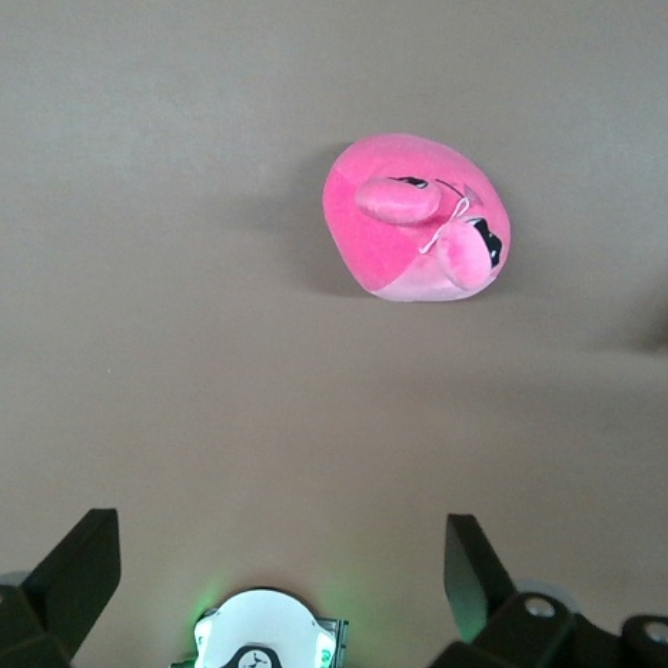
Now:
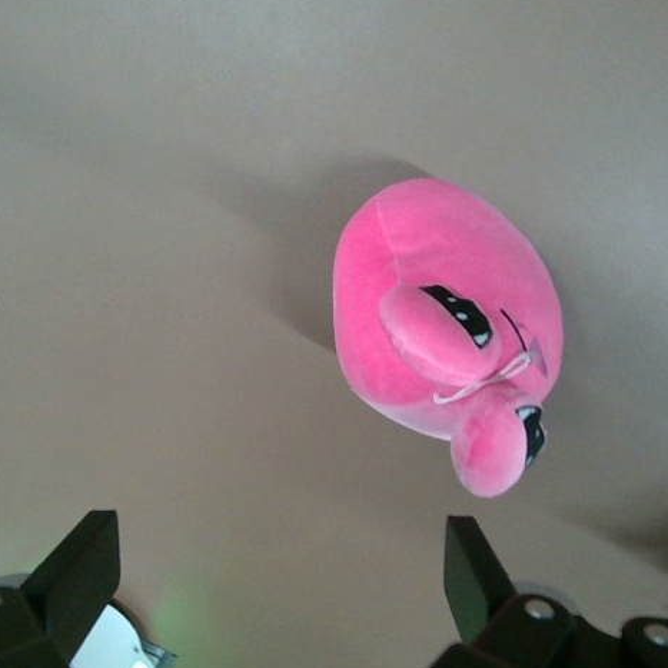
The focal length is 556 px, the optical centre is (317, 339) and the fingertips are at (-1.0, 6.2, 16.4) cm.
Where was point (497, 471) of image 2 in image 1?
[473, 262]
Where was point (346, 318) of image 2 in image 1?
[345, 239]
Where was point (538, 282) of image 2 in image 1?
[458, 160]
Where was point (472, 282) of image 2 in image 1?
[410, 171]
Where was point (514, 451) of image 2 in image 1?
[474, 243]
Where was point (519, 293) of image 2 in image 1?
[446, 167]
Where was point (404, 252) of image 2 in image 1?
[362, 180]
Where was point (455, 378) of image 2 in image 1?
[415, 211]
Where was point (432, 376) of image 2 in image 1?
[403, 221]
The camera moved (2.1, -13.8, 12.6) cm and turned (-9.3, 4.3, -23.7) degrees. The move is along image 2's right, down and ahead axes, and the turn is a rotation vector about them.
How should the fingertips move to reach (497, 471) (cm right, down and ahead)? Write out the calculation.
In image 1: (473, 262)
Lens distortion: small
Without the rotation = (473, 262) rotated by (9.3, -4.3, 23.7) degrees = (470, 235)
Shift in y = 235 − 471 = -236 px
Pixels from centre = 235 − 339 = -104 px
Depth = (focal length × move down − pixels from centre × move ahead) / shift = (556 × (-13.8) − (-104) × 12.6) / (-236) = (-7672.8 − (-1310.4)) / (-236) = -6362.4 / (-236) = 27.0 cm
Right of the camera = (x − centre x) × depth / focal length = (497 − 317) × 27.0 / 556 = 8.7 cm
Down from the camera = (y − centre y) × depth / focal length = (471 − 339) × 27.0 / 556 = 6.4 cm
From the fingertips = (right, down, depth) − fingertips = (8.7, 6.4, 27.0) − (-1.0, 6.2, 16.4) = (9.7, 0.2, 10.6) cm
Between the fingers? no
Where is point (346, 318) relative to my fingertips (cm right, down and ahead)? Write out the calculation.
In image 1: (345, 239)
Lens distortion: small
Without the rotation = (345, 239) rotated by (9.3, -4.3, 23.7) degrees = (363, 158)
Shift in y = 158 − 318 = -160 px
Pixels from centre = 158 − 339 = -181 px
Depth = (focal length × move down − pixels from centre × move ahead) / shift = (556 × (-13.8) − (-181) × 12.6) / (-160) = (-7672.8 − (-2280.6)) / (-160) = -5392.2 / (-160) = 33.7 cm
Right of the camera = (x − centre x) × depth / focal length = (346 − 317) × 33.7 / 556 = 1.8 cm
Down from the camera = (y − centre y) × depth / focal length = (318 − 339) × 33.7 / 556 = -1.3 cm
From the fingertips = (right, down, depth) − fingertips = (1.8, -1.3, 33.7) − (-1.0, 6.2, 16.4) = (2.8, -7.5, 17.3) cm
Between the fingers? no
